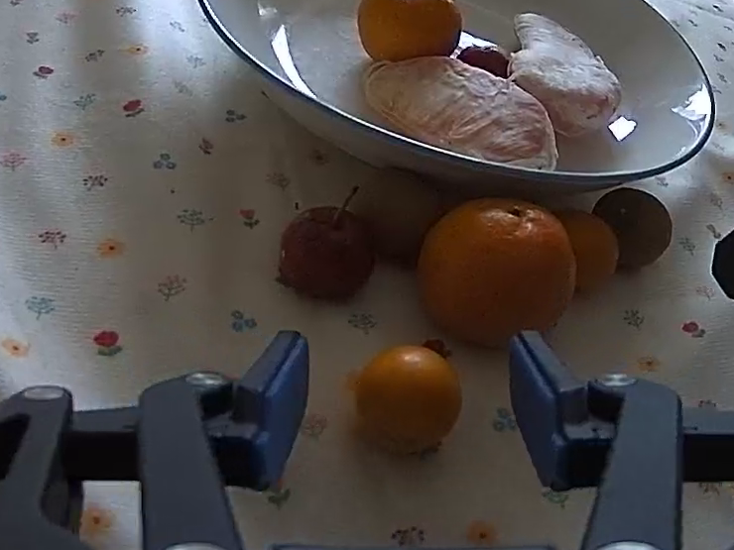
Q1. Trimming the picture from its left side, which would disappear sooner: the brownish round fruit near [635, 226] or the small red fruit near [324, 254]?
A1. The small red fruit.

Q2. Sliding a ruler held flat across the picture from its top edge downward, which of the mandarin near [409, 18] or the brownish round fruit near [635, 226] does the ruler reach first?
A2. The mandarin.

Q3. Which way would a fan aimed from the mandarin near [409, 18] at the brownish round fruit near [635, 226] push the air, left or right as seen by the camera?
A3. Right.

